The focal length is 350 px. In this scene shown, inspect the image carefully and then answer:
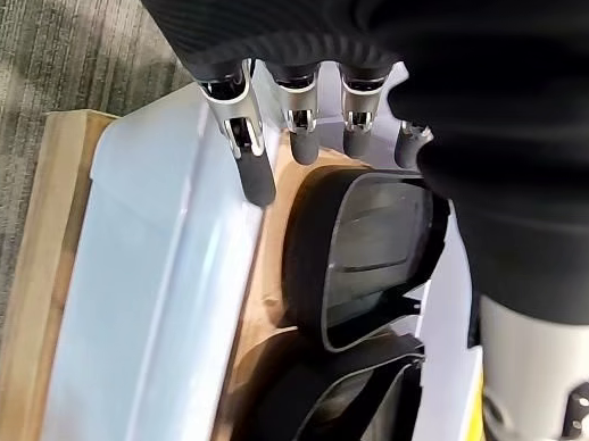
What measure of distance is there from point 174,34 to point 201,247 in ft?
0.22

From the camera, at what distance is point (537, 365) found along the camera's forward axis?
64mm

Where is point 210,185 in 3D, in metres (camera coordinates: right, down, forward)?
(-0.031, -0.013, 0.137)

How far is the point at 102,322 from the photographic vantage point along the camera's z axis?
0.21m

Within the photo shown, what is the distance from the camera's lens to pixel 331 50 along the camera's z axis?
8.9 centimetres

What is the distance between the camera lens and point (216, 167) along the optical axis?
13.8 cm

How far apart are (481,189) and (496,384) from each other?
0.04m

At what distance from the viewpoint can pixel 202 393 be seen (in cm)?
12.6

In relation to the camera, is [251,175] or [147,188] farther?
[147,188]

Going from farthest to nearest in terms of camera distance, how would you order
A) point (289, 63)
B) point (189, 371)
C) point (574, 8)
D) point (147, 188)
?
point (147, 188) → point (189, 371) → point (289, 63) → point (574, 8)

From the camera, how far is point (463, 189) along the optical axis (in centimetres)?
6.2

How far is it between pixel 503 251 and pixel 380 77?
86 mm

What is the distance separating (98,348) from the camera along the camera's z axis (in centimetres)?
21.3

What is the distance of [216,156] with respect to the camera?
5.52 inches

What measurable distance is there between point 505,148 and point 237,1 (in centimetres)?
5.9

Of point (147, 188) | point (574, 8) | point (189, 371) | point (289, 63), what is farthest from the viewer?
point (147, 188)

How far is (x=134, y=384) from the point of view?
15.9 cm

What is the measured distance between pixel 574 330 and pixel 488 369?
0.075 feet

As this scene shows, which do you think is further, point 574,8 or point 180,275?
point 180,275

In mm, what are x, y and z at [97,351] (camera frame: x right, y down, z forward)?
(-112, 75, 213)

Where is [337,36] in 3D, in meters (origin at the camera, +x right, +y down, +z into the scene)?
(0.010, -0.042, 0.083)

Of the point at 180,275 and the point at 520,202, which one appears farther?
the point at 180,275

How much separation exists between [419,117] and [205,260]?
8.8 centimetres
